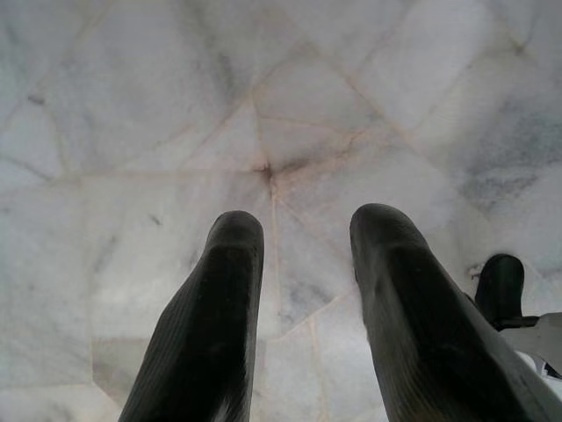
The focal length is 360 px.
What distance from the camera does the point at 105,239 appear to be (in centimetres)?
67.5

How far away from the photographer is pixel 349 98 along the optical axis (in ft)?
2.072

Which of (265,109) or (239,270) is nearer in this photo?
(239,270)

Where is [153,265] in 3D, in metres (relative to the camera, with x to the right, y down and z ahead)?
(-0.251, 0.106, 0.672)

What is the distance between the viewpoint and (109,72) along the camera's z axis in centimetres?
65.9

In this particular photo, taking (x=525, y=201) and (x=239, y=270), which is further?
(x=525, y=201)

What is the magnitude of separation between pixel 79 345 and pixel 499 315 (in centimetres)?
77.3

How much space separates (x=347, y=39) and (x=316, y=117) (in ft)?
0.491

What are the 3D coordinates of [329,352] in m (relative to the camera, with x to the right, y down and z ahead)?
(0.084, 0.266, 0.651)

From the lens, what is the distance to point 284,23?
2.080 ft

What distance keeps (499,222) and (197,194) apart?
548 millimetres

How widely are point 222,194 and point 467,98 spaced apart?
1.546 feet

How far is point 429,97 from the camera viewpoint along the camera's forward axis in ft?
2.048

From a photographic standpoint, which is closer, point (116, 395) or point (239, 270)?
point (239, 270)

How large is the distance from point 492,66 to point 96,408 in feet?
3.273

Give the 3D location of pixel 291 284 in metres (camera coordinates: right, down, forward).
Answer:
(0.014, 0.138, 0.650)

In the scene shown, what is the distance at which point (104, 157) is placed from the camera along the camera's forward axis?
2.187 feet

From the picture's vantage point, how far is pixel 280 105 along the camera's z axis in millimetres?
639

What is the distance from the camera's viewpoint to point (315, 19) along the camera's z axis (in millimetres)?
631

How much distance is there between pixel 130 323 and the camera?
0.683 meters

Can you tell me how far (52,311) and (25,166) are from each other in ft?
0.951
